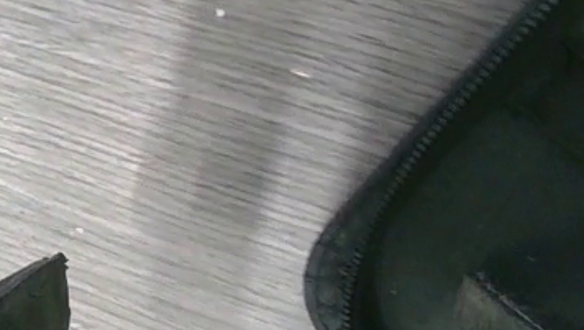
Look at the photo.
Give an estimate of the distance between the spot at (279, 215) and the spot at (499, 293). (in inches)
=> 2.4in
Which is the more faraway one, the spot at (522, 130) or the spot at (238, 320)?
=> the spot at (238, 320)
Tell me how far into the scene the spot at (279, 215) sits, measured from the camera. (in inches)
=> 6.6in
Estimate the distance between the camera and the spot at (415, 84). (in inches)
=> 5.8in
